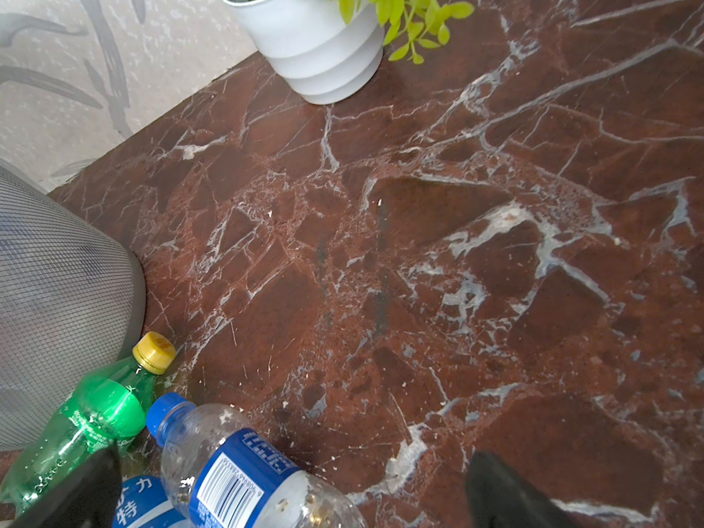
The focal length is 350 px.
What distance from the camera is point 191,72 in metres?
0.445

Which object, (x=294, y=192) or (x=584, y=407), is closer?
(x=584, y=407)

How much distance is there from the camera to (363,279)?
0.264 metres

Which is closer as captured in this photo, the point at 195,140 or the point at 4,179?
the point at 4,179

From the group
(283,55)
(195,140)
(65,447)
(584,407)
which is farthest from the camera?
(195,140)

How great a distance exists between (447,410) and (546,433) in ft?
0.152

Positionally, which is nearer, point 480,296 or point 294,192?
point 480,296

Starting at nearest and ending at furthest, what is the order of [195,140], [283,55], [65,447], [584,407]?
[584,407], [65,447], [283,55], [195,140]

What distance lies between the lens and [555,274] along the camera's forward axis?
0.229 metres

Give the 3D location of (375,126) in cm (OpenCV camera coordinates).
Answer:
(1.7, -11.2, 31.6)

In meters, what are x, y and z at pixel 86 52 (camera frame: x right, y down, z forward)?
(-0.334, -0.251, 0.389)

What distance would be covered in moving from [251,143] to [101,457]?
13.16 inches

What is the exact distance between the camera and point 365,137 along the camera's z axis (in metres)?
0.315

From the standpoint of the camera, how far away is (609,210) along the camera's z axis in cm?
23.4

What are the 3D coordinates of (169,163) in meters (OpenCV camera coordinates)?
(-0.228, -0.117, 0.402)

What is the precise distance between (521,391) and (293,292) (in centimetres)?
16.0

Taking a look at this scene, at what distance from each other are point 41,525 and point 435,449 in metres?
0.192

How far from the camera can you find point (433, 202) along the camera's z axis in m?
0.270

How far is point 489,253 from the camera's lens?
0.802 ft

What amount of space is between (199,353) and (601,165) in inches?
12.23

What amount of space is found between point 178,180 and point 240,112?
105 mm

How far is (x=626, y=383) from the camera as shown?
0.200 meters

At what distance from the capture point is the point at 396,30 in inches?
8.43
